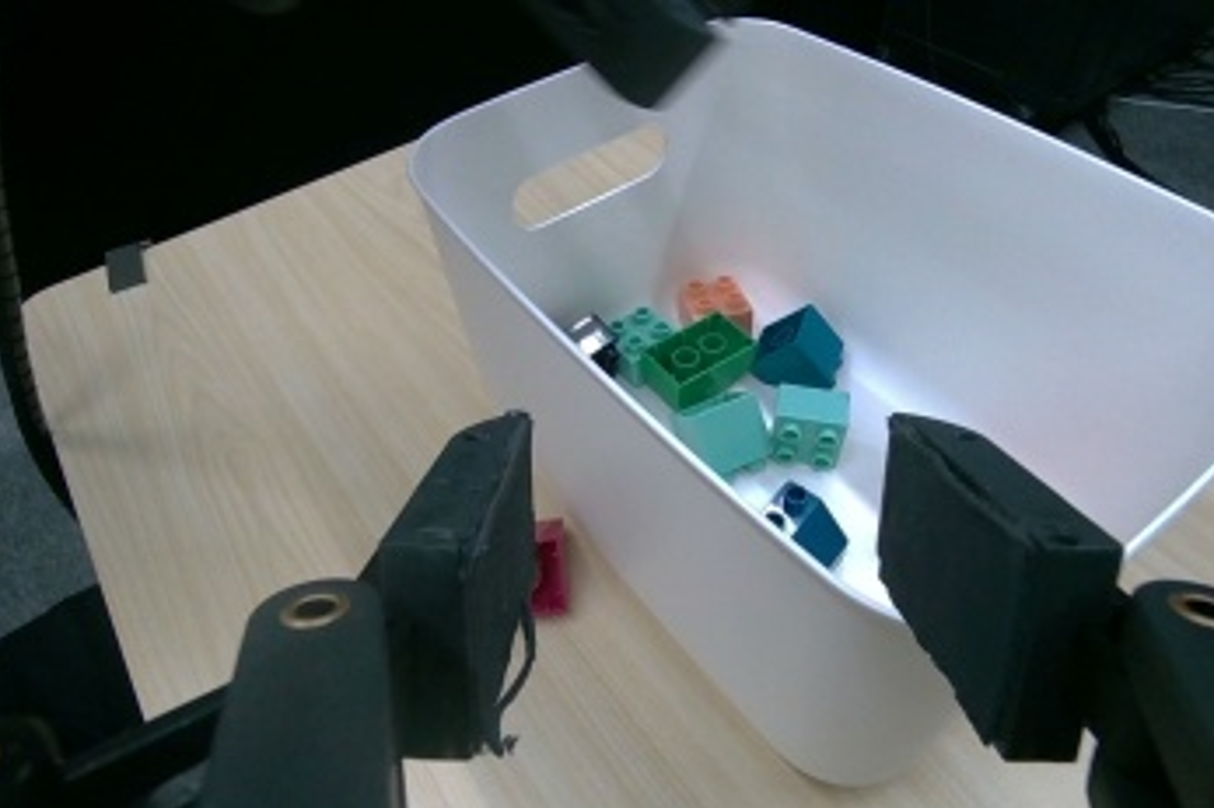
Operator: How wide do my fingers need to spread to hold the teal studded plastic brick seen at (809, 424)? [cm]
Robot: 3.1 centimeters
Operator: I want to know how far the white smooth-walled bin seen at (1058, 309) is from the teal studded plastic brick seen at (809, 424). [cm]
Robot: 10.5 centimeters
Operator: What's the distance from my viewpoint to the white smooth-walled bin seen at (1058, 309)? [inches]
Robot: 11.1 inches
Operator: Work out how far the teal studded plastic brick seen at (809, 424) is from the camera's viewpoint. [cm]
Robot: 33.1 centimeters
